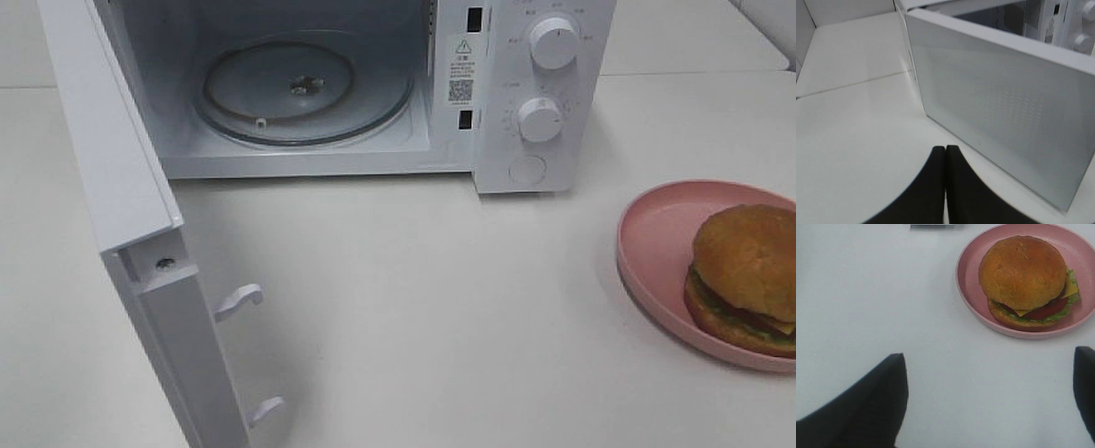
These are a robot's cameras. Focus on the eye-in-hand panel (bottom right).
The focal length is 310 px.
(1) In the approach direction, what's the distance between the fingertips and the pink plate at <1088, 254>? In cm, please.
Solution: around 33.6 cm
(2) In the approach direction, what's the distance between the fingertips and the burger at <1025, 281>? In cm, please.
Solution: around 21.7 cm
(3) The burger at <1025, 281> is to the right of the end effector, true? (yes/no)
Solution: yes
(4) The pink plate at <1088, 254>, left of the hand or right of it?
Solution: right
